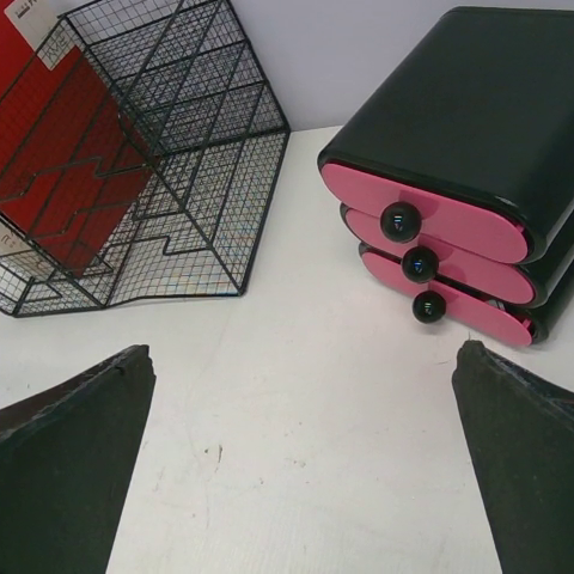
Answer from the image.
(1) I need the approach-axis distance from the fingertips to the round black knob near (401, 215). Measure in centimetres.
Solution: 19.2
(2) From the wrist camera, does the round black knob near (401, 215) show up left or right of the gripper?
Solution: right
